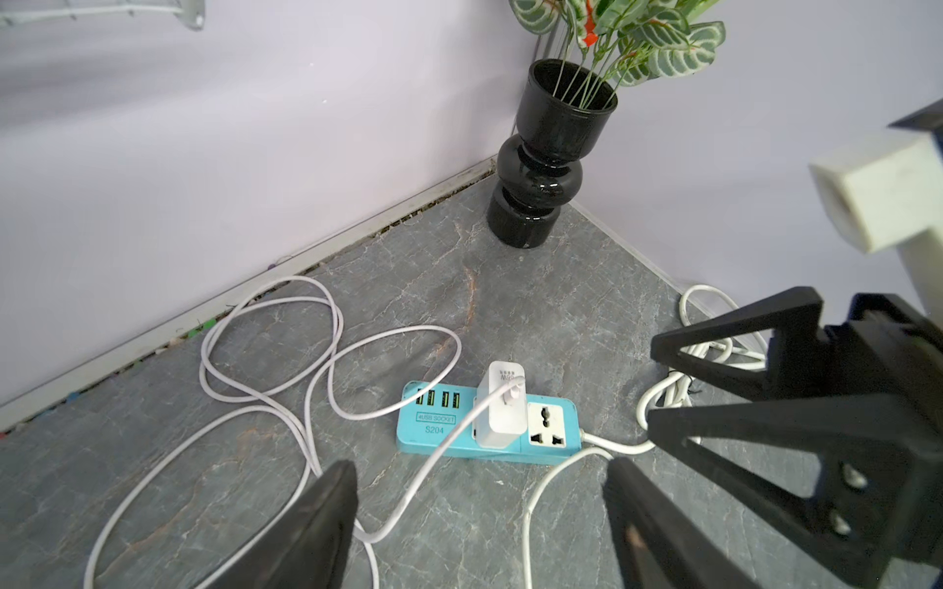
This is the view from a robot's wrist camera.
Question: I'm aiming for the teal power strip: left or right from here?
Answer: left

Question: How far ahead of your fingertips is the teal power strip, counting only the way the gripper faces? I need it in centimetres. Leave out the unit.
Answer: 13.8

